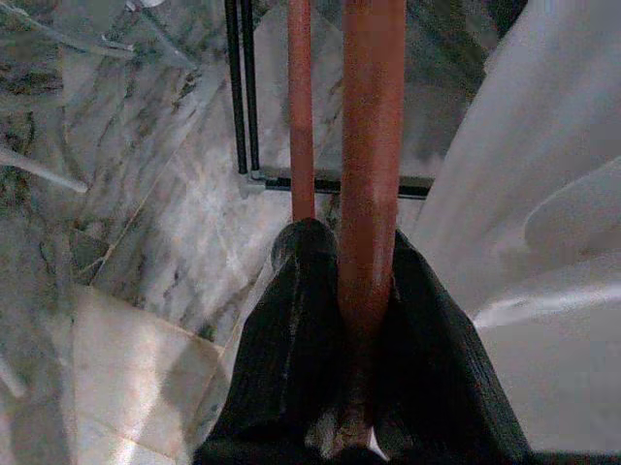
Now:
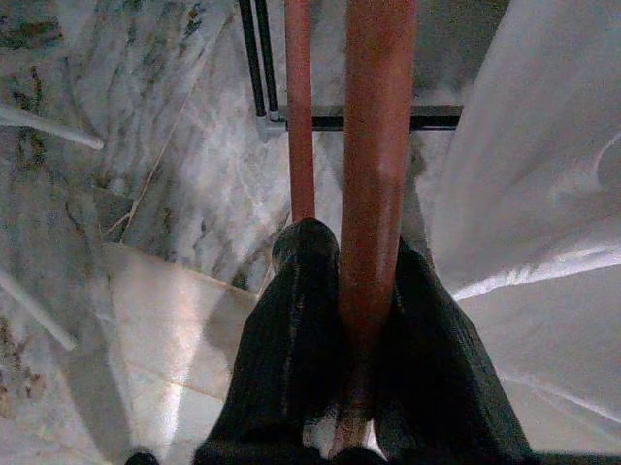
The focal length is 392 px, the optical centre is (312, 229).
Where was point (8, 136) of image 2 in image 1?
out of view
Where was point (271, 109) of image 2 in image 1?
[253, 168]
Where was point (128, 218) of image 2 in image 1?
[101, 262]
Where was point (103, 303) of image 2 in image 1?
[62, 347]
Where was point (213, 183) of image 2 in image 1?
[191, 233]
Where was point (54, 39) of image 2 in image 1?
[55, 89]
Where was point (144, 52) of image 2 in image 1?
[138, 107]
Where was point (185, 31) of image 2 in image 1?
[180, 92]
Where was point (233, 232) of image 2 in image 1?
[205, 283]
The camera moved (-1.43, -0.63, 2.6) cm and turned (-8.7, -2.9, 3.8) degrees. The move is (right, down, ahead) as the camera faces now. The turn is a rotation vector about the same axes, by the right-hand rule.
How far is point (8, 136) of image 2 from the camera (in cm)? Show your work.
Same point in image 1: out of view, so can't triangulate
Estimated depth ≈ 79.6 cm
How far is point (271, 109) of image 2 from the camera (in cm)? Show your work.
Same point in image 1: (253, 168)
Lens distortion: small
Without the rotation = (253, 168) rotated by (8.7, 2.9, -3.8) degrees = (265, 109)
Shift in x = 265 - 271 = -6 px, too small to triangulate
Estimated depth ≈ 70.6 cm
